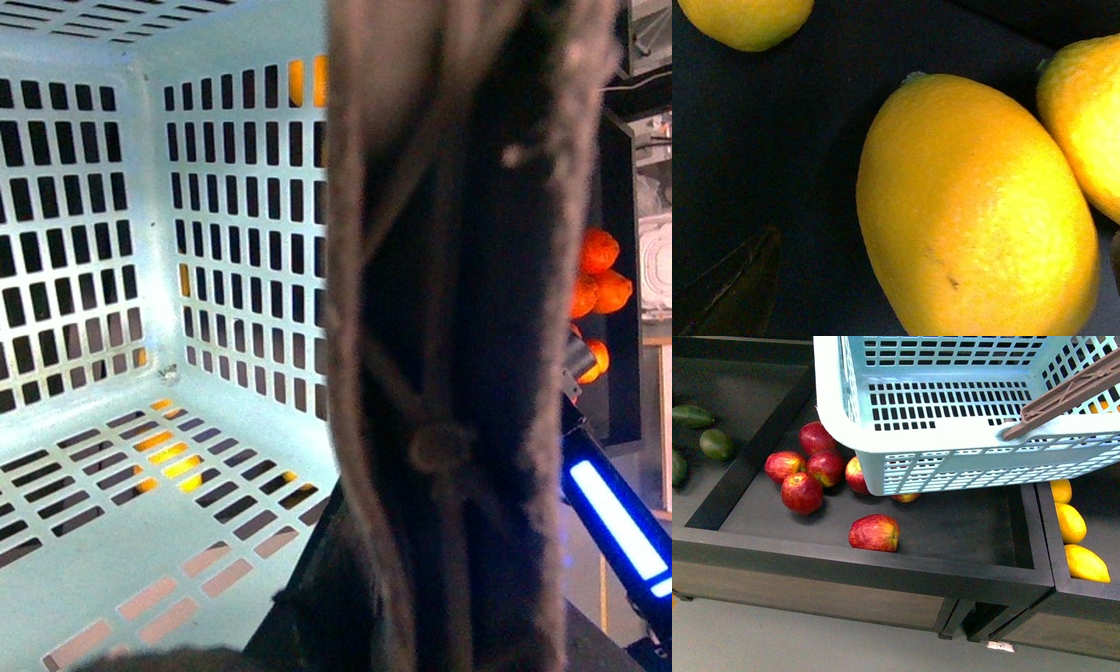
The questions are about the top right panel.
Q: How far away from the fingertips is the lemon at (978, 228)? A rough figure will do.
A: Around 0.02 meters
